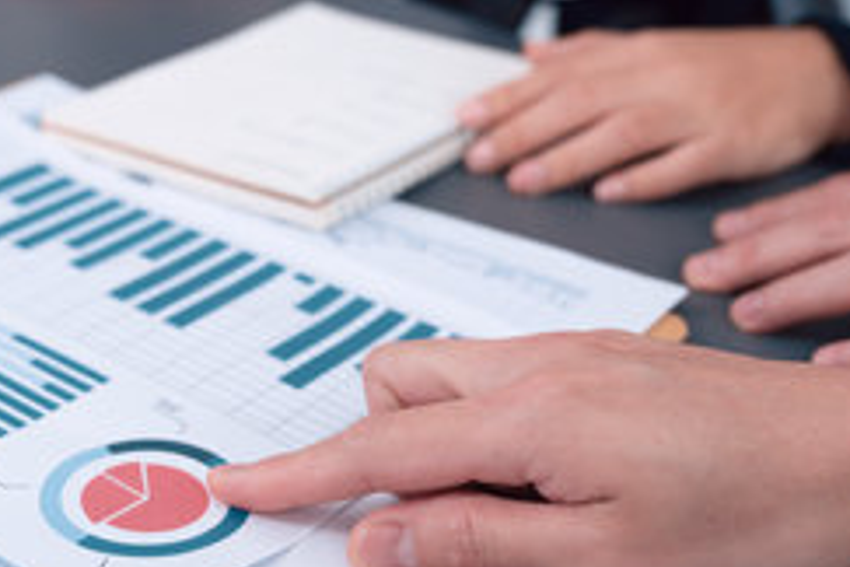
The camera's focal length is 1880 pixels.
1. How far would I have to move to get from the document seen at (438, 271) to the notepad seen at (292, 113) in a straight line? Round it.
0.10m.
